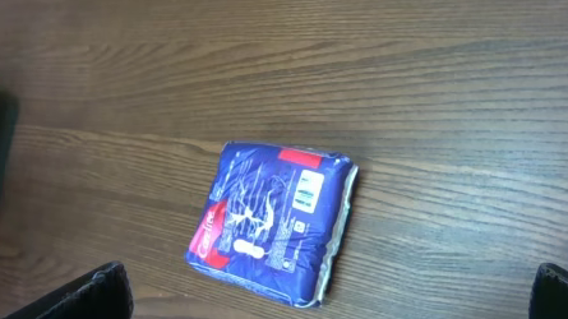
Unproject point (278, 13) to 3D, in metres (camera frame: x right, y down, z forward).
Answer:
(-0.005, -0.168, 0.470)

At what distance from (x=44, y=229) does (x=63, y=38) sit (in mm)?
278

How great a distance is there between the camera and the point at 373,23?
413mm

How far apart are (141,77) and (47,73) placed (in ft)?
0.603

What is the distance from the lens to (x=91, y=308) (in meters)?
0.086

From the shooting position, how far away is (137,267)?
0.483 meters

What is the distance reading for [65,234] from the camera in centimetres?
54.4

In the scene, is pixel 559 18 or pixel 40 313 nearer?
pixel 40 313

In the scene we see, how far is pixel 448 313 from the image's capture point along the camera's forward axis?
32.9 centimetres

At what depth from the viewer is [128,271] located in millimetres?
487

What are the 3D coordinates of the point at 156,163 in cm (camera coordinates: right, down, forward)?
(-14.7, 0.4, 50.3)

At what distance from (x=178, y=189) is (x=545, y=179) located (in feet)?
1.207

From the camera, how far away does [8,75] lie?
67.6 centimetres

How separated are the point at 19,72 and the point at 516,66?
0.689 metres

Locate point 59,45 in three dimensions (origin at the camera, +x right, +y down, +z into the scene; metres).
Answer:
(-0.330, -0.170, 0.637)

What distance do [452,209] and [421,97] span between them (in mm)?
107

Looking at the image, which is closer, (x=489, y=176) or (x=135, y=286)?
(x=489, y=176)

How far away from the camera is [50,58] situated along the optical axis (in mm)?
639

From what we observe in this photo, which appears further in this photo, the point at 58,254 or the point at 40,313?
the point at 58,254

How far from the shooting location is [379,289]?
1.174ft

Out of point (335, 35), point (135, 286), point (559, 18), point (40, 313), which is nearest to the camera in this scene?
point (40, 313)

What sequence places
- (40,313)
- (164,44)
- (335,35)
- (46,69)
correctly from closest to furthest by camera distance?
1. (40,313)
2. (335,35)
3. (164,44)
4. (46,69)

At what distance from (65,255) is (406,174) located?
1.383 ft
